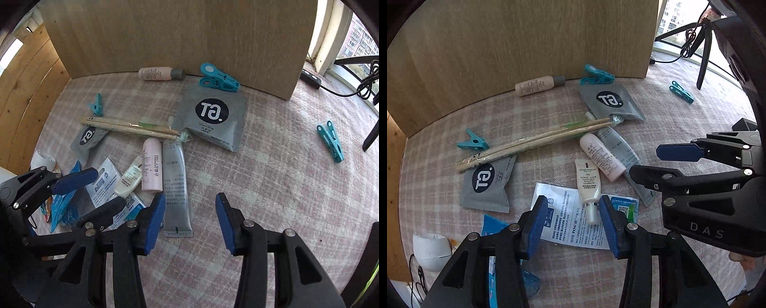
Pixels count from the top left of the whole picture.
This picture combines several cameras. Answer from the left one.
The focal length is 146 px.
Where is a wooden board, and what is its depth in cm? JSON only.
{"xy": [180, 33], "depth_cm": 12.5}
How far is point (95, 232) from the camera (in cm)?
6.2
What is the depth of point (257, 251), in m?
0.053
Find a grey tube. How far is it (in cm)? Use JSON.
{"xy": [176, 189], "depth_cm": 13.3}
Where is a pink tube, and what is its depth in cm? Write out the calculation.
Position in the image: (152, 170)
Edges: (141, 165), (162, 165)
Span in the image = 162 - 141 = 21 px
True span ≈ 2.0 cm
Depth = focal length × true span / span in the image = 146 × 2.0 / 21 = 13.9 cm
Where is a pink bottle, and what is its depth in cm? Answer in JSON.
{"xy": [158, 73], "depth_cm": 17.5}
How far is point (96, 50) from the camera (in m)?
0.177
